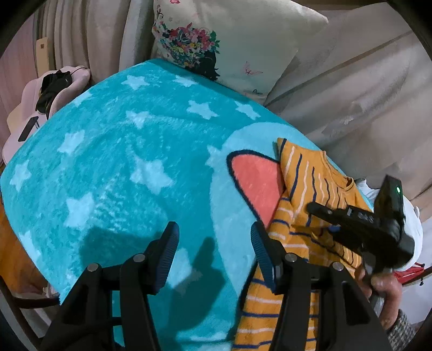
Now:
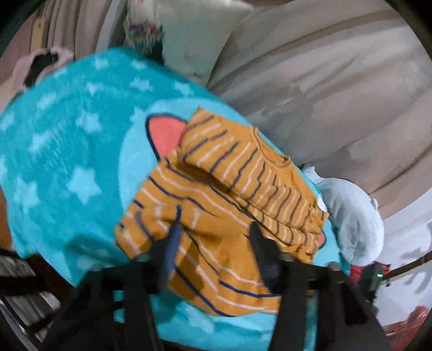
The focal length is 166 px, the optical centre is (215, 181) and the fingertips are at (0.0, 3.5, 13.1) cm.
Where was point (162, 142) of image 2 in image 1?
[254, 193]
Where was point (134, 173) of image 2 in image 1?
[235, 241]
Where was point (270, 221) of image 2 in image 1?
[347, 251]
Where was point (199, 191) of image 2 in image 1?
[303, 244]
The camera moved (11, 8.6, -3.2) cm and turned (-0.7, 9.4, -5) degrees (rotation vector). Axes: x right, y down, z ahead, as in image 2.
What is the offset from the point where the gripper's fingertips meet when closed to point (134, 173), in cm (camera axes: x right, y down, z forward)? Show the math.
In image 1: (235, 241)
Lens distortion: too large to triangulate
Depth by eye ≈ 22.7 cm
Right of the camera ≈ -12.2 cm
Down from the camera ≈ -1.3 cm
From the fingertips = (right, down, depth) - fingertips = (-12.2, -1.3, 22.7) - (0.0, 3.5, 13.1) = (-12.2, -4.8, 9.6) cm
Would closing now pinch that exact spot? no
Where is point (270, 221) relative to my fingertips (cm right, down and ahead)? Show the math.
In image 1: (347, 251)
Lens distortion: too large to triangulate
Depth by eye ≈ 30.4 cm
Right of the camera ≈ 10.7 cm
Down from the camera ≈ 7.7 cm
From the fingertips = (right, down, depth) - fingertips = (10.7, 7.7, 30.4) - (0.0, 3.5, 13.1) = (10.7, 4.2, 17.3) cm
Would closing now pinch that exact spot? no
